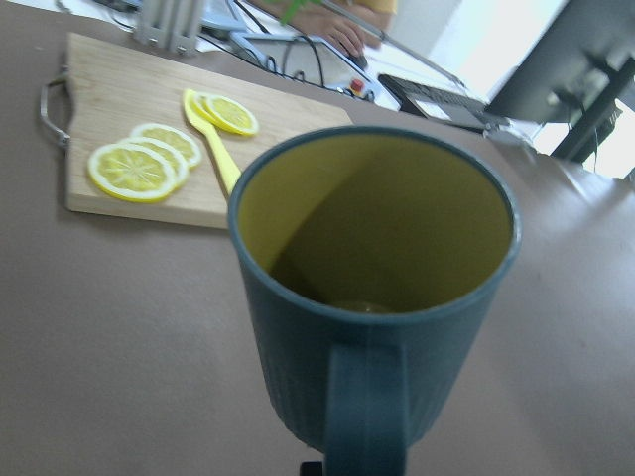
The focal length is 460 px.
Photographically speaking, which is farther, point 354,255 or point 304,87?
point 304,87

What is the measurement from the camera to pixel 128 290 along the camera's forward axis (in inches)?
11.49

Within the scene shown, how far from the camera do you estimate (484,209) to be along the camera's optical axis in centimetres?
12.8

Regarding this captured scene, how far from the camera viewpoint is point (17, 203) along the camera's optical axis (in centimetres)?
29.9

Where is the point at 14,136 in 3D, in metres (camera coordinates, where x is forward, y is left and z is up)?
(0.341, 0.225, 0.078)

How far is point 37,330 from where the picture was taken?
0.25m

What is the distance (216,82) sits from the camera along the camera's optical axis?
509 millimetres

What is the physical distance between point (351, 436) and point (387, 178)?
0.09 m

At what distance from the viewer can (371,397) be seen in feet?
0.30

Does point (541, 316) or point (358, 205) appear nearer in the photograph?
point (358, 205)

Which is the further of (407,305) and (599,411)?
(599,411)

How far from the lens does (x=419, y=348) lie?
101mm

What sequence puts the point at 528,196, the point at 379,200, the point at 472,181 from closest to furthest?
the point at 472,181
the point at 379,200
the point at 528,196

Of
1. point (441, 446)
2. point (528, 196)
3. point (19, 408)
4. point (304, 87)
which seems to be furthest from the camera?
point (528, 196)

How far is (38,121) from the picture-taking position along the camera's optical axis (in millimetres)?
364

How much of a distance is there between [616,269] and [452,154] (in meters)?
0.73

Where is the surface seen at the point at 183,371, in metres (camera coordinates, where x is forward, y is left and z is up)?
(0.270, 0.079, -0.077)

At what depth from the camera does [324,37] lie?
1066mm

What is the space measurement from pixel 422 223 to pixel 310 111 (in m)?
0.45

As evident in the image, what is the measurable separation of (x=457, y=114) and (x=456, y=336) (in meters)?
1.04

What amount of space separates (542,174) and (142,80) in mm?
762

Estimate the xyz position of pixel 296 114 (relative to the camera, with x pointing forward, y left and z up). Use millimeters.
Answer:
(541, 26, 148)

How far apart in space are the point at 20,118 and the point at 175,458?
28.7 cm
